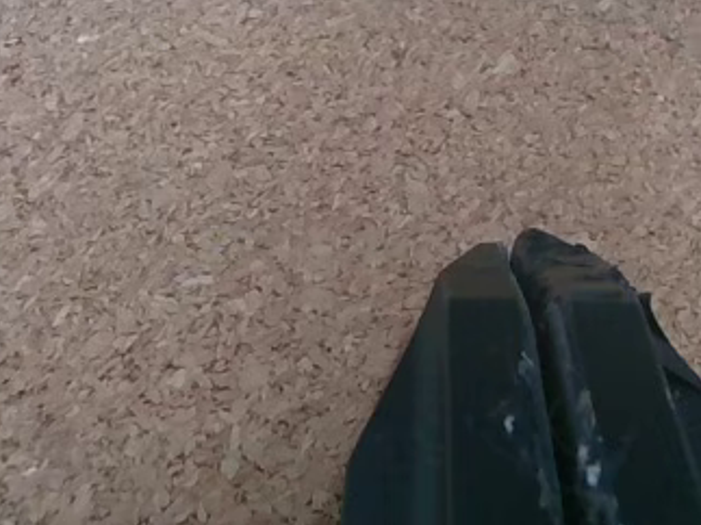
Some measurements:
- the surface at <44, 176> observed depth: 11.7 centimeters
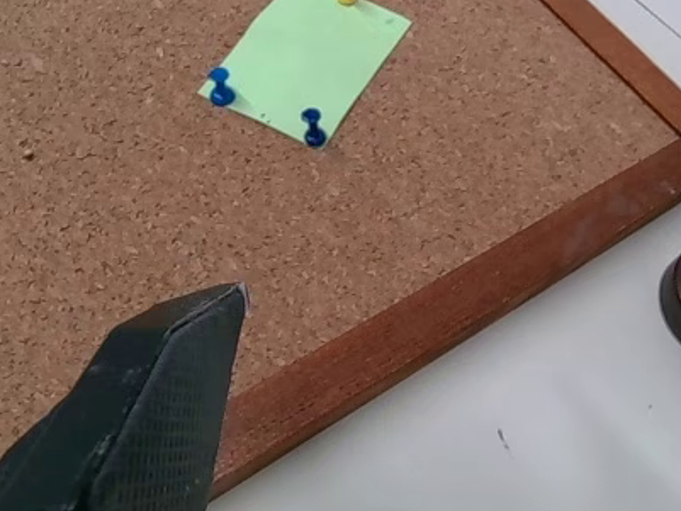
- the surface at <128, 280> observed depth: 19.9 centimeters
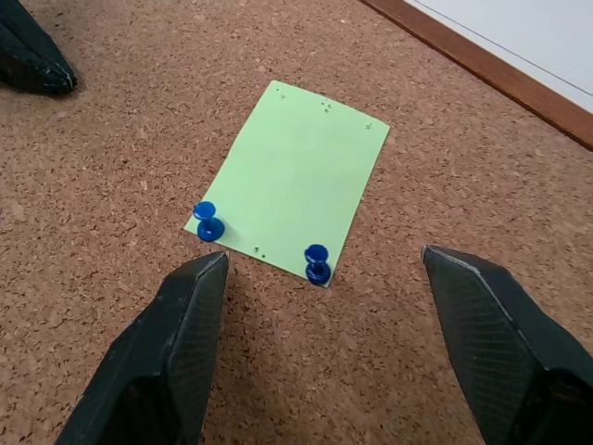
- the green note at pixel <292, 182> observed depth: 12.7 centimeters
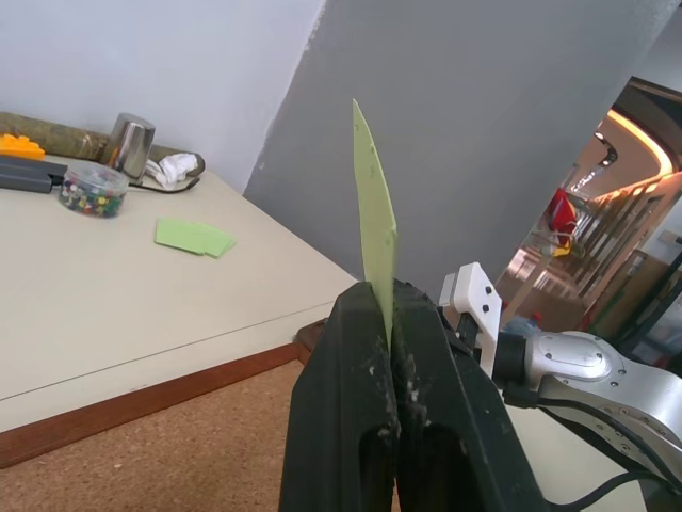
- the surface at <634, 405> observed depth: 27.1 centimeters
